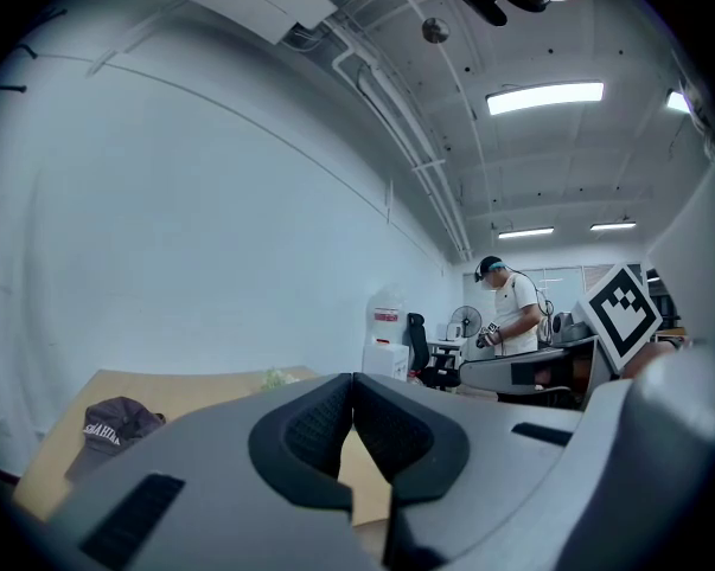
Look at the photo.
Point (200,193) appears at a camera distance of 68 cm.
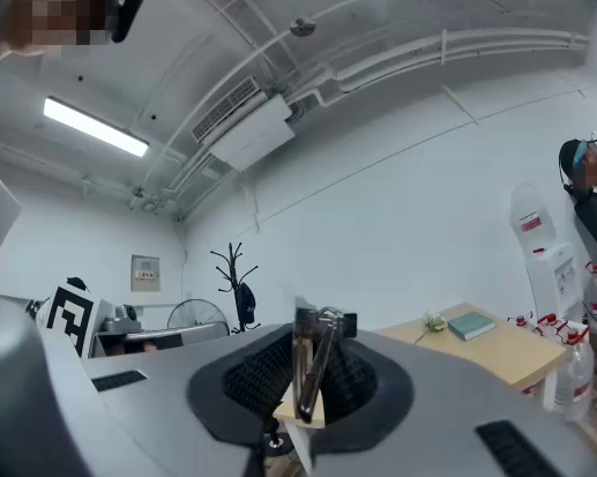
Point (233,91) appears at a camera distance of 149 cm.
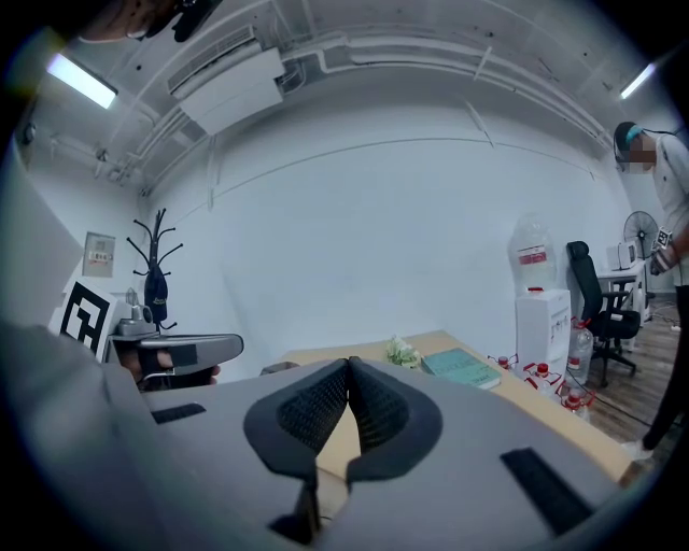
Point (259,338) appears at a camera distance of 118 cm.
